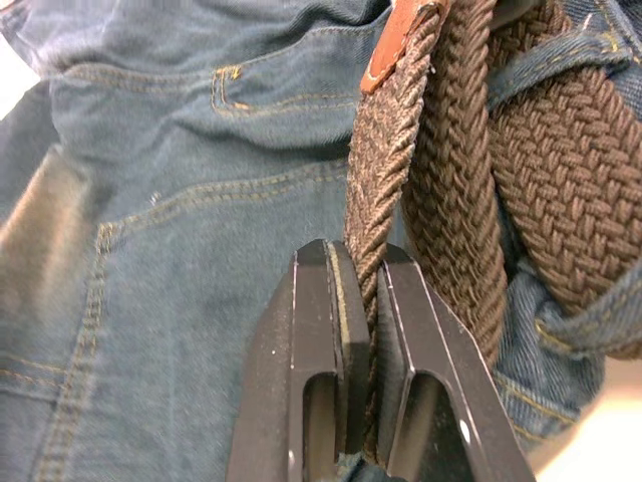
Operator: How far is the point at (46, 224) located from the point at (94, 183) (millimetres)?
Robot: It's about 36 mm.
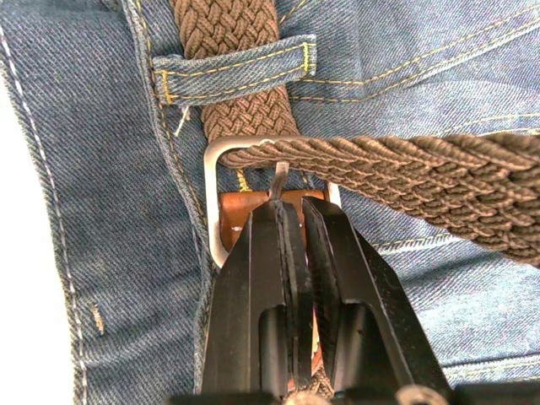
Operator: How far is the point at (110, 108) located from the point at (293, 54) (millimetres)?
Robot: It's about 61 mm.
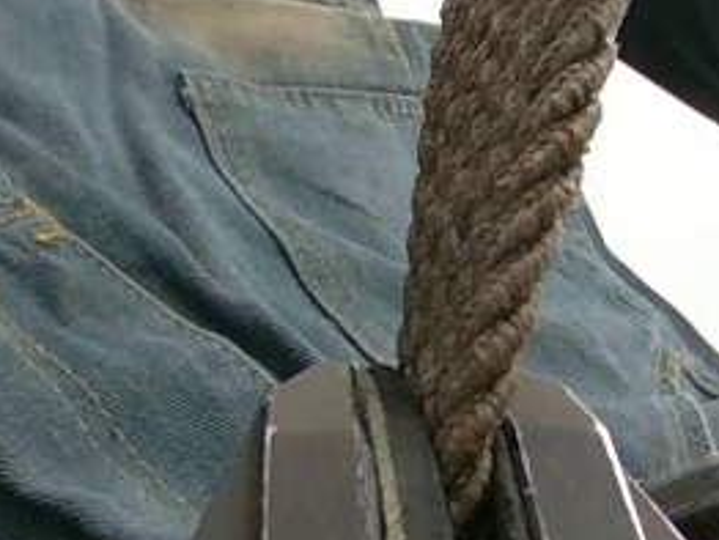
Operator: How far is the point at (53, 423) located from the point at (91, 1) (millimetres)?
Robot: It's about 188 mm.
